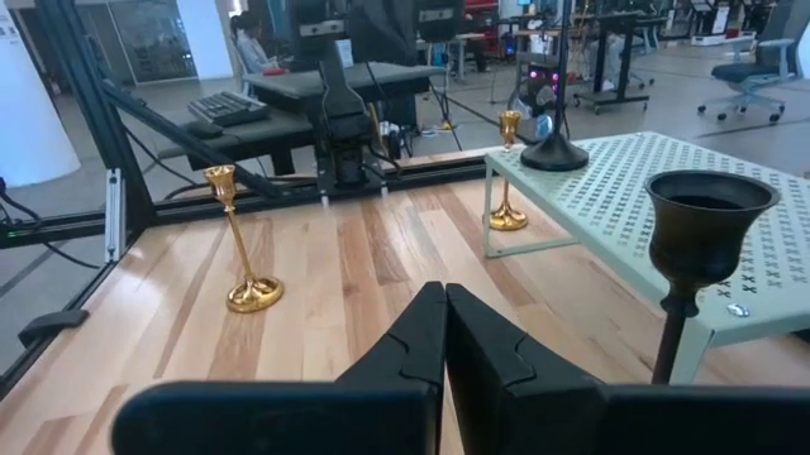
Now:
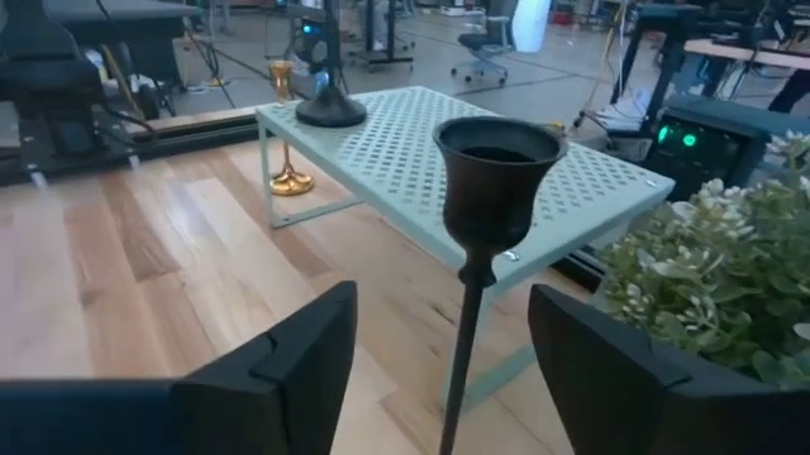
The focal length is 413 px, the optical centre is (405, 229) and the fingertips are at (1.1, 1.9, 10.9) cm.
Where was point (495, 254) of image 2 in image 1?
[700, 287]
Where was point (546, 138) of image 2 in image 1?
[757, 189]
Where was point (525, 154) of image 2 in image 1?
[735, 202]
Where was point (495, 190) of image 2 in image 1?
[701, 231]
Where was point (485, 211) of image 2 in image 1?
[689, 249]
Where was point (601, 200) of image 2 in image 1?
out of view
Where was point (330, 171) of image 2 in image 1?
[548, 211]
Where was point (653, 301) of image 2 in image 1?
out of view
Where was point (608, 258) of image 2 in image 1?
out of view
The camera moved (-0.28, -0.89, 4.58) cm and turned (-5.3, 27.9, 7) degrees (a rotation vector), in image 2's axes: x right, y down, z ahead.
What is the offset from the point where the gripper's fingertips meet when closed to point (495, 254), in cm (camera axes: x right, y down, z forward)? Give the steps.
Match in image 1: (700, 287)
Lens distortion: small
Without the rotation = (700, 287) rotated by (5.3, -27.9, -7) degrees = (462, 222)
Shift in x = 462 - 495 = -33 px
Pixels from centre = 462 - 405 = 57 px
Depth = (focal length * move right - pixels from centre * move ahead) / shift = (413 * (-0.28) - 57 * 4.58) / (-33) = (-115.64 - 261.06) / (-33) = -376.7 / (-33) = 11.4 cm
Right of the camera = (x - centre x) * depth / focal length = (495 - 405) * 11.4 / 413 = 2.5 cm
Down from the camera = (y - centre y) * depth / focal length = (254 - 229) * 11.4 / 413 = 0.7 cm
From the fingertips = (right, down, depth) - fingertips = (2.5, 0.7, 11.4) - (1.1, 1.9, 10.9) = (1.4, -1.2, 0.5) cm
Between the fingers? maybe
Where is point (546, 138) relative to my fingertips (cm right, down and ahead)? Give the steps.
Match in image 1: (757, 189)
Lens distortion: small
Without the rotation = (757, 189) rotated by (5.3, -27.9, -7) degrees = (492, 139)
Shift in x = 492 - 546 = -54 px
Pixels from centre = 492 - 405 = 87 px
Depth = (focal length * move right - pixels from centre * move ahead) / shift = (413 * (-0.28) - 87 * 4.58) / (-54) = (-115.64 - 398.46) / (-54) = -514.1 / (-54) = 9.5 cm
Right of the camera = (x - centre x) * depth / focal length = (546 - 405) * 9.5 / 413 = 3.2 cm
Down from the camera = (y - centre y) * depth / focal length = (138 - 229) * 9.5 / 413 = -2.1 cm
From the fingertips = (right, down, depth) - fingertips = (3.2, -2.1, 9.5) - (1.1, 1.9, 10.9) = (2.1, -4.0, -1.4) cm
Between the fingers? no
